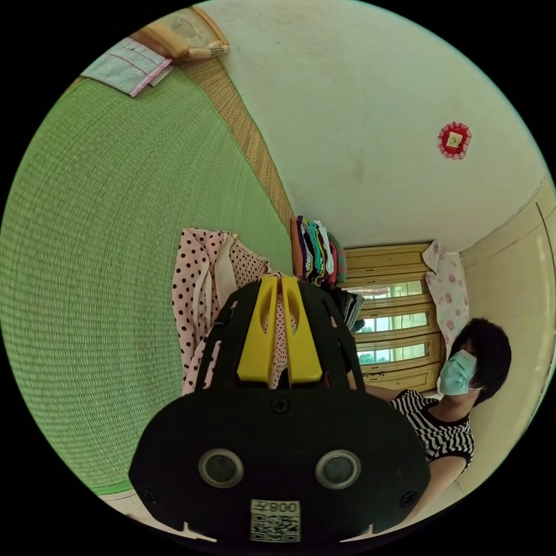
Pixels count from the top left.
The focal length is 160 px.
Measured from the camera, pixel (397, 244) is 247.2 cm away.
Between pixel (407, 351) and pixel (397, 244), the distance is 191.0 cm.
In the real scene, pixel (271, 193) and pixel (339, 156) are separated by 62.0 cm, point to point.
